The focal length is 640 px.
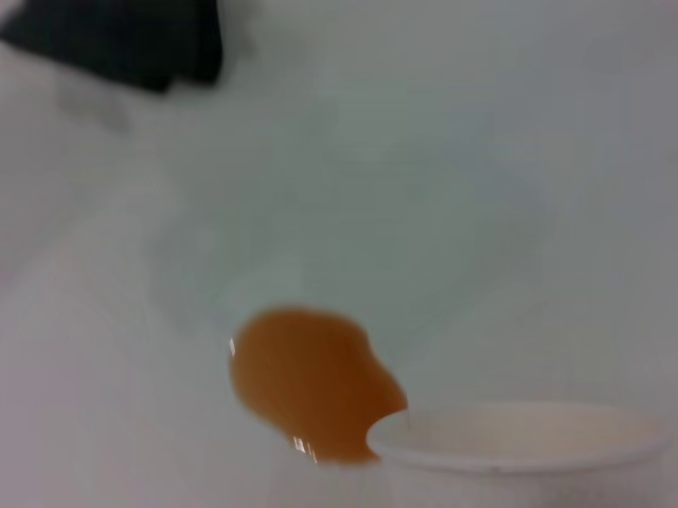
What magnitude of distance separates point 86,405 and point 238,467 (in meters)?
0.07

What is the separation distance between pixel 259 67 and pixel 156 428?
0.18 meters

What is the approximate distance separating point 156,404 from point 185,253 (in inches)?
2.65

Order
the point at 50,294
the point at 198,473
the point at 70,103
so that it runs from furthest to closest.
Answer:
the point at 70,103 → the point at 50,294 → the point at 198,473

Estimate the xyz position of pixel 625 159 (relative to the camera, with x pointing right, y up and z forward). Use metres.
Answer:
(0.129, 0.045, 0.299)

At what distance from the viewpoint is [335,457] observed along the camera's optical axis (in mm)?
241

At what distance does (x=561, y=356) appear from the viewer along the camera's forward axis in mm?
258

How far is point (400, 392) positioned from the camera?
9.90 inches

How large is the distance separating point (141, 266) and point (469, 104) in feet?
0.57

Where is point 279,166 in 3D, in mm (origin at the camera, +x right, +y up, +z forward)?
(-32, 42, 303)

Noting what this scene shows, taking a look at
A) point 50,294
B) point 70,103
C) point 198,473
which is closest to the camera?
point 198,473

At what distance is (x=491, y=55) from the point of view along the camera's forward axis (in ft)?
1.08

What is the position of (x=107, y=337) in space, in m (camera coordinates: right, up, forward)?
(-0.099, -0.034, 0.267)

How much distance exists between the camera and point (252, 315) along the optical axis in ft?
0.88

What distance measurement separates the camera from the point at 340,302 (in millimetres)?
271

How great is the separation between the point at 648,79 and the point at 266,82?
18.9 cm

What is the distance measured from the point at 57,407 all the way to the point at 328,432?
107mm

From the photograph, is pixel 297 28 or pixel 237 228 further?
pixel 297 28

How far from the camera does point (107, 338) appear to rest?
267mm

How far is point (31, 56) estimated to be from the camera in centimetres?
33.7

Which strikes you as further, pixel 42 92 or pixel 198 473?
pixel 42 92

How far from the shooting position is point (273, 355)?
10.23 inches

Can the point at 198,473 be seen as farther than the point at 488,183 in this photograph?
No
